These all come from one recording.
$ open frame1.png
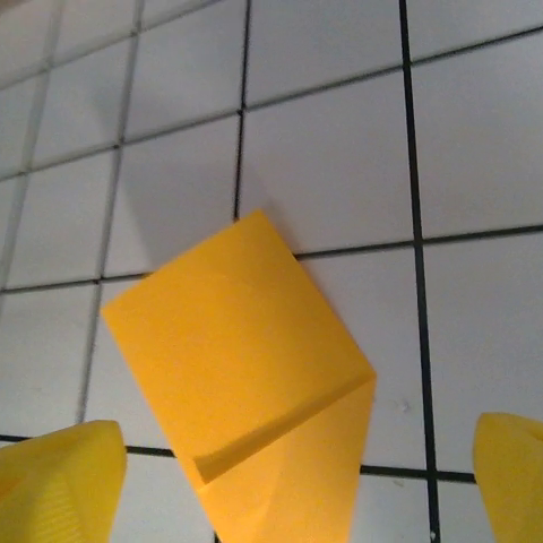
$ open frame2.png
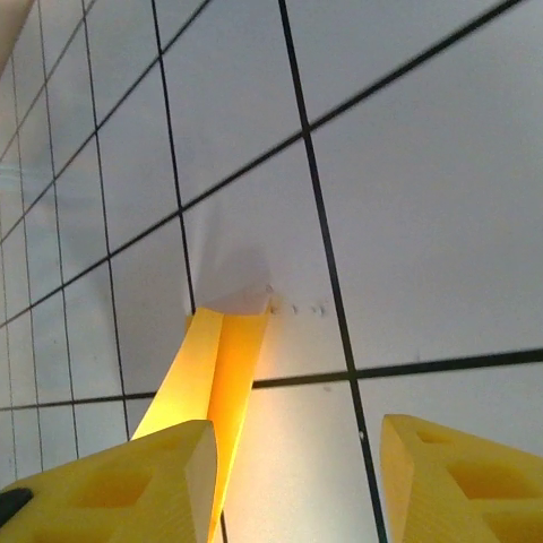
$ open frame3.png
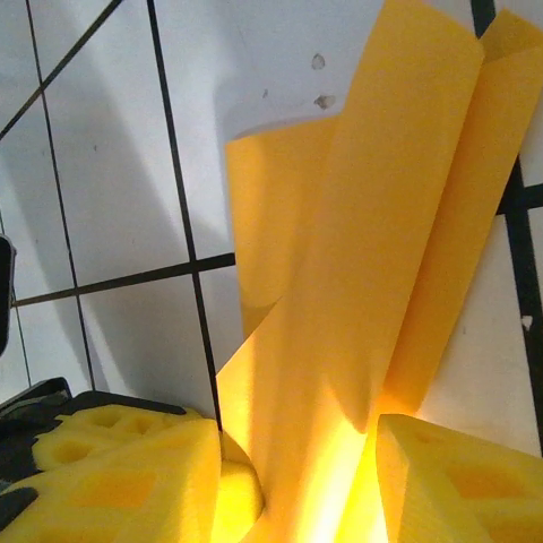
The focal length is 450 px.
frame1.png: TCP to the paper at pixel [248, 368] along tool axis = 10.1 centimetres
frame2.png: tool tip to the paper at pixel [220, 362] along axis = 9.8 centimetres
